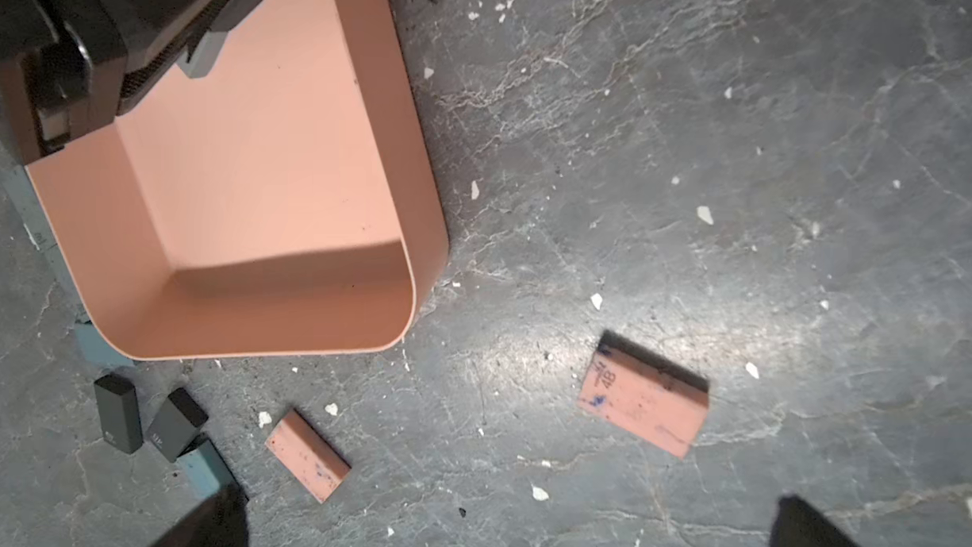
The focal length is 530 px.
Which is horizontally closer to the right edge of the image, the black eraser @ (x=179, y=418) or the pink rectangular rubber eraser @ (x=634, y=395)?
the pink rectangular rubber eraser
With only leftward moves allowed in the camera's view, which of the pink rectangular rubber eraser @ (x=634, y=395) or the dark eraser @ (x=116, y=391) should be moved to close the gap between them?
the pink rectangular rubber eraser
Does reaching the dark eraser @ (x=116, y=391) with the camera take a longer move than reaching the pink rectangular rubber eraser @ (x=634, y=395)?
yes
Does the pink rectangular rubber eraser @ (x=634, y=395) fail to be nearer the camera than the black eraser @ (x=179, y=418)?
no
